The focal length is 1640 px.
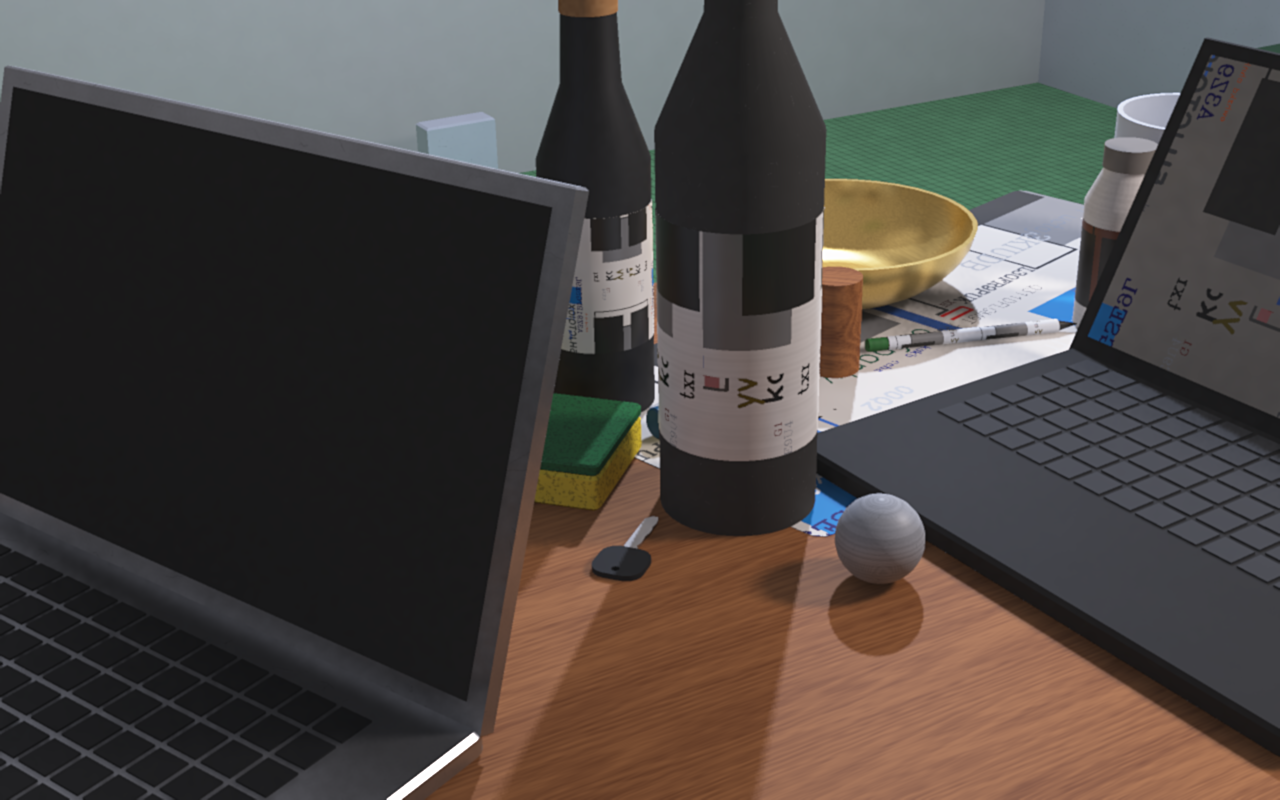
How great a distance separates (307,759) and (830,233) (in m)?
0.608

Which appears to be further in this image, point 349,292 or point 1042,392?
point 1042,392

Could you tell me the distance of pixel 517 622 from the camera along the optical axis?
0.707 meters

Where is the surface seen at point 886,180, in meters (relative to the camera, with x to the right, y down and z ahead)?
(0.533, -0.475, 3.536)

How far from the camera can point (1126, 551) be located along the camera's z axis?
72.6 cm

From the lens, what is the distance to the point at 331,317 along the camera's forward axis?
65.3cm

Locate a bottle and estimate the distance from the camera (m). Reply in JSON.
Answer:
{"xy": [616, 212], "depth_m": 0.833}

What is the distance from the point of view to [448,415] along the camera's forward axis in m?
0.621

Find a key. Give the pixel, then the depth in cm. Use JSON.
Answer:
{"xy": [626, 556], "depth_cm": 74.9}

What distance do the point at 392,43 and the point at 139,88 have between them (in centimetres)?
52.2

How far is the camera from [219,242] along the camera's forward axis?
68.8 cm

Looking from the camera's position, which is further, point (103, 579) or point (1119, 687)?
point (103, 579)

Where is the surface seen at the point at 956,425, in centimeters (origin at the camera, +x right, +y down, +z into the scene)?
(16.3, 1.3, 84.2)

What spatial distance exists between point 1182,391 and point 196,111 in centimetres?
52.0

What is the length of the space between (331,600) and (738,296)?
21.7cm

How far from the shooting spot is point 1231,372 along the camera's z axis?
2.780 feet

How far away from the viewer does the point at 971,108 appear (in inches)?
158.84

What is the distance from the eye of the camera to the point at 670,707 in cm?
65.0

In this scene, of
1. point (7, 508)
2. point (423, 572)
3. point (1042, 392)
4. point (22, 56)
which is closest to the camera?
point (423, 572)
